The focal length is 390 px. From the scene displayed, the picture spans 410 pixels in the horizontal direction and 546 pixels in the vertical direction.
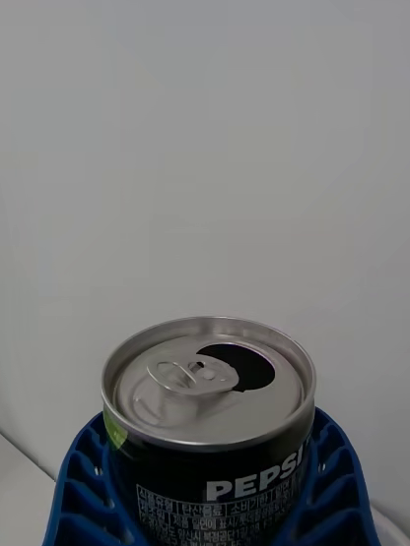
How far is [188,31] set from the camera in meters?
0.20

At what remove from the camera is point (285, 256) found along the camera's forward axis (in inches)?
7.90

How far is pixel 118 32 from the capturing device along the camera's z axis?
222mm

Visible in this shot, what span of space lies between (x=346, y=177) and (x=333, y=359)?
0.09 meters

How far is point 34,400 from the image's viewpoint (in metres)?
0.45

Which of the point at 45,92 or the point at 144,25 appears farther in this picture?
the point at 45,92

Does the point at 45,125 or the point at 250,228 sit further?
the point at 45,125

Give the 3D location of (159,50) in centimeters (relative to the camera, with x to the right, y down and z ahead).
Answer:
(-2.5, -12.0, 21.0)

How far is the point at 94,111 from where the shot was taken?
0.825 ft

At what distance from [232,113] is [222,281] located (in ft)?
0.30

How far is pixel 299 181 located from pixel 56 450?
1.415 ft

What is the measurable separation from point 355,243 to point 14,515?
47.8 cm

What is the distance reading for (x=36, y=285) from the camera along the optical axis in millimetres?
359

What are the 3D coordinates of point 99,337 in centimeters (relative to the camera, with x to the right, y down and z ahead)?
(-8.9, 5.5, 32.5)

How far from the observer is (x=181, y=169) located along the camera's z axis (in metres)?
0.22

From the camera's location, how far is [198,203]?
22.4 cm
